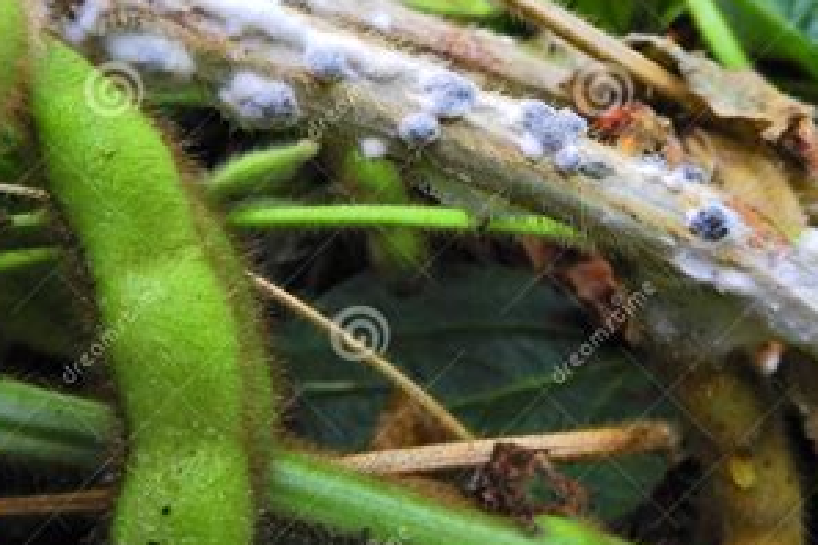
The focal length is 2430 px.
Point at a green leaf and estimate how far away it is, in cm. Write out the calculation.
Position in the image: (477, 370)
Edges: (282, 328), (673, 411)
Span in pixels = √((673 − 282)² + (411 − 328)²) = 400 px
True span ≈ 3.7 cm
Distance = focal length × true span / span in pixels = 2430 × 3.7 / 400 = 22.5 cm
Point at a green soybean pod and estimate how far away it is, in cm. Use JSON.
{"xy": [163, 367], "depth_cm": 17.9}
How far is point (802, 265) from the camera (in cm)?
19.8
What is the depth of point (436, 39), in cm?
20.7
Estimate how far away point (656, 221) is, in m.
0.196
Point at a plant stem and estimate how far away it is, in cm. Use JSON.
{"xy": [403, 527], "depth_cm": 19.2}
